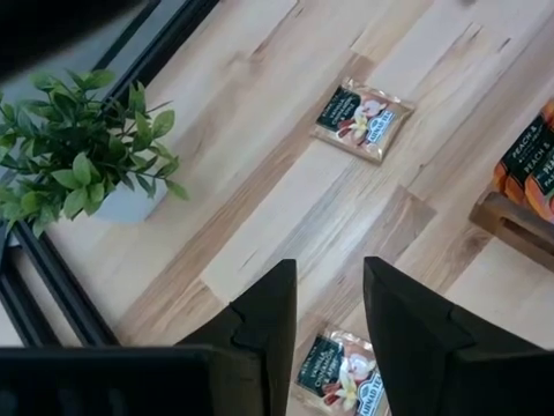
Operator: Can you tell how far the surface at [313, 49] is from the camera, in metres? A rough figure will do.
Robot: Approx. 0.39 metres
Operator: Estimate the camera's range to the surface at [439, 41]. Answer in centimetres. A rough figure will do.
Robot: Approx. 34 centimetres
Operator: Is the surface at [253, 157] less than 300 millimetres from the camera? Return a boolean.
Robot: False
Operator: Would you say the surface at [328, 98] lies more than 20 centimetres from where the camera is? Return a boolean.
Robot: True
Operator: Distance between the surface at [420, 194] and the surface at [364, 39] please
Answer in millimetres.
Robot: Approx. 170 millimetres
